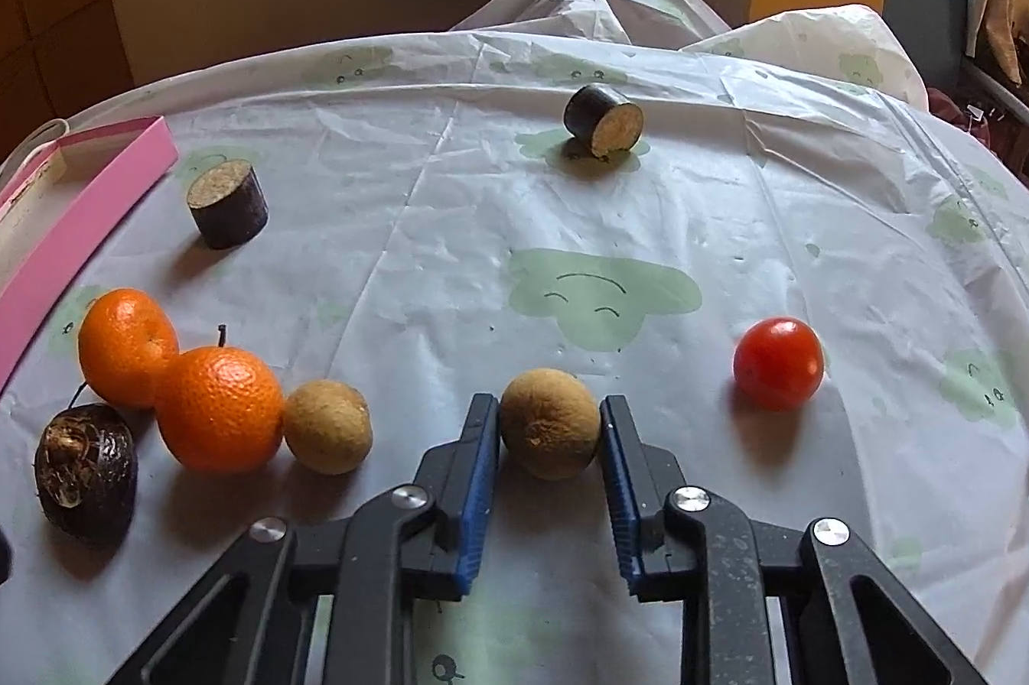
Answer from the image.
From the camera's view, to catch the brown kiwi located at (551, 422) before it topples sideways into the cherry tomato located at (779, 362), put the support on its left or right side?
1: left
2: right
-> 2
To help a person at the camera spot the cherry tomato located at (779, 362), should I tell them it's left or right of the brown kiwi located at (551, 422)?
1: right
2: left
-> 1
